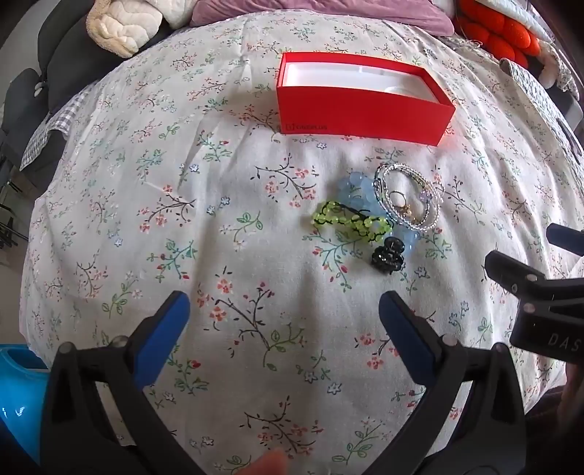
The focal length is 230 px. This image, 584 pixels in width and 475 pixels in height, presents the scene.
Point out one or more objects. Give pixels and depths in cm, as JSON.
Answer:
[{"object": "empty red cardboard box", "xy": [361, 121], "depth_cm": 18.9}]

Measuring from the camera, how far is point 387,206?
0.160 m

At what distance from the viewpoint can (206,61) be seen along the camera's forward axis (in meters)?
0.300

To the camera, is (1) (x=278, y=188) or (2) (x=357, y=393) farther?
(1) (x=278, y=188)

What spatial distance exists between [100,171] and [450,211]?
1.375ft

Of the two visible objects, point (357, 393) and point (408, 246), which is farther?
point (408, 246)

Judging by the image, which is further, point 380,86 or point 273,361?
point 380,86

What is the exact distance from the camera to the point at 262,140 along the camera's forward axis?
209mm

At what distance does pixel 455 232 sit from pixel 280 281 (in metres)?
0.152

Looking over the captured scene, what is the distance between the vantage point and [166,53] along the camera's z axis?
0.323 meters

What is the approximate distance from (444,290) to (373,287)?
5.8 cm

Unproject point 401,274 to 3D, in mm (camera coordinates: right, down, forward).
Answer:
(88, 32, 148)

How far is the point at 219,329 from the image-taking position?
0.138m

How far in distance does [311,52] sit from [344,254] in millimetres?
226

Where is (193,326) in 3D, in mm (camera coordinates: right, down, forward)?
(-62, 67, 138)

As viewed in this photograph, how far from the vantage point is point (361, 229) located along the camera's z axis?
0.519 ft

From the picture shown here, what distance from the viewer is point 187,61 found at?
30.4 centimetres

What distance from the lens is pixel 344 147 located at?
19.8 cm
